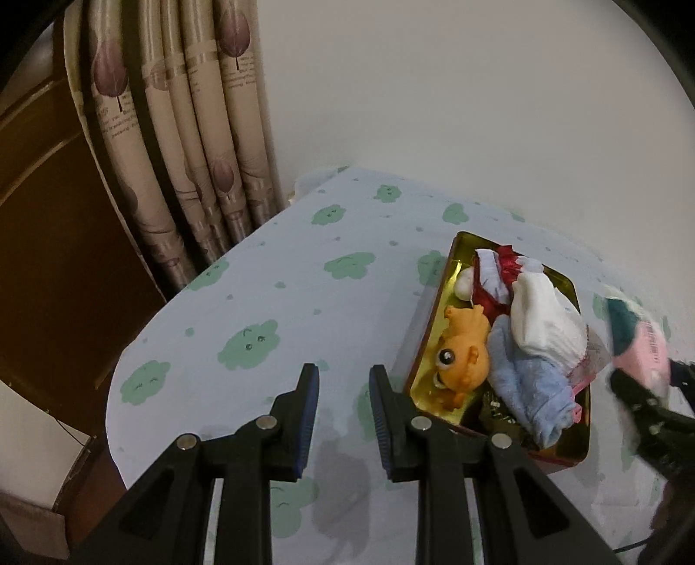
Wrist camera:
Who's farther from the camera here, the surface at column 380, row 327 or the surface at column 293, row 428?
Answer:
the surface at column 380, row 327
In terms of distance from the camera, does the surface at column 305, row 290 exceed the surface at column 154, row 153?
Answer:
no
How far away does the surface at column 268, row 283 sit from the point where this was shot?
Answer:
around 11.8 inches
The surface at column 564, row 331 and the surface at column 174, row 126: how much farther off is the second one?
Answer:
around 9.1 inches
